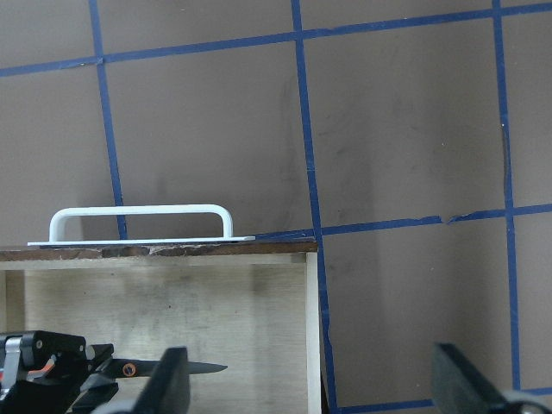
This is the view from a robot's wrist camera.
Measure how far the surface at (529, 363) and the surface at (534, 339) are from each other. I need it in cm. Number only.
3.3
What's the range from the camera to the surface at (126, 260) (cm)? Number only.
35.0
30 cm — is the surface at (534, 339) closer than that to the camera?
no
